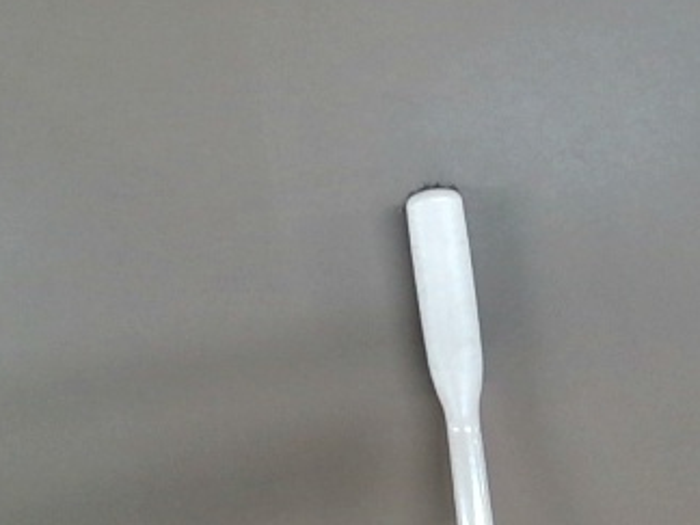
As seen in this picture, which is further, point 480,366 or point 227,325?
point 227,325

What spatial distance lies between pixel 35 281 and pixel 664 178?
46.3 centimetres

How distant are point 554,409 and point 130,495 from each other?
32.3 cm

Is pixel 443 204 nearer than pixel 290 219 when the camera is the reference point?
Yes

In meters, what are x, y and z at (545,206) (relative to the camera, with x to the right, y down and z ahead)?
(0.140, -0.040, 0.590)

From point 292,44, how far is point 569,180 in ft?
0.71

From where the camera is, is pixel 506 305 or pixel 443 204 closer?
pixel 443 204

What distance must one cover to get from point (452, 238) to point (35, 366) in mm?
326

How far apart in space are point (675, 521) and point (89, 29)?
1.822 feet

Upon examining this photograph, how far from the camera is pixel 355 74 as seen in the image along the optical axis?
0.60 metres

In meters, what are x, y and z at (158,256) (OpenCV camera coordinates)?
(-0.137, -0.004, 0.625)

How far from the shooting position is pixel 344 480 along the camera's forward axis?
0.62m

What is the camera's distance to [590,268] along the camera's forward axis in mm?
589

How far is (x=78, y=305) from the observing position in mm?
635

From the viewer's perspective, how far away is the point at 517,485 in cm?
60.4

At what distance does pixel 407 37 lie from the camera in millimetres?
595

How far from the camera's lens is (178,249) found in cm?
62.3

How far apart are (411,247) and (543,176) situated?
4.31 inches

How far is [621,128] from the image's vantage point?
0.58 meters

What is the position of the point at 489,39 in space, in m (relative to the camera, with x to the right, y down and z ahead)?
(0.099, -0.156, 0.588)

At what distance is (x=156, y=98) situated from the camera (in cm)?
61.7
